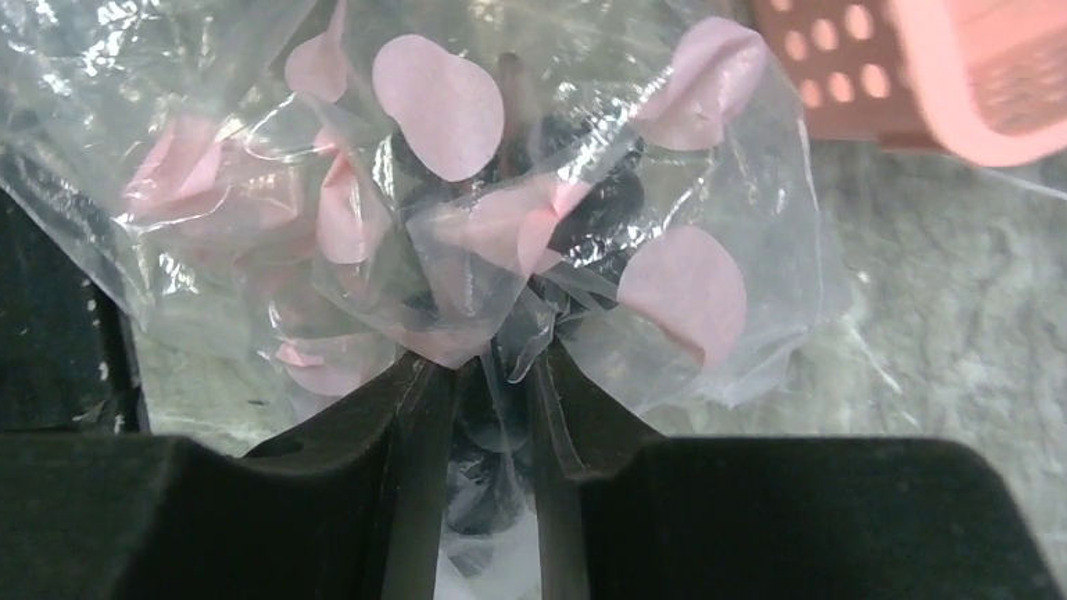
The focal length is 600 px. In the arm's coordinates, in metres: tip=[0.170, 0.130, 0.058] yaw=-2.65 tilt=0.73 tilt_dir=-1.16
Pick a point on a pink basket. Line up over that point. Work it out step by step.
Pink basket: at (926, 27)
Going straight down, the gripper lands at: (491, 339)
Error right in the picture ≈ 0.085 m
Error up in the picture ≈ 0.069 m
Picture right, in the arm's axes = (cos(yaw), sin(yaw)) = (cos(-2.65), sin(-2.65)) = (-0.882, -0.472)
Picture up, in the arm's axes = (-sin(yaw), cos(yaw)) = (0.472, -0.882)
Move = error right × picture right + error up × picture up = 0.085 × (-0.882, -0.472) + 0.069 × (0.472, -0.882) = (-0.042, -0.101) m
Target = tip + move = (0.170, 0.130) + (-0.042, -0.101) = (0.128, 0.029) m
Distance to move = √((-0.042)² + (-0.101)²) = 0.109 m
Lined up already (within 0.02 m)? 0.109 ≥ 0.02, so no
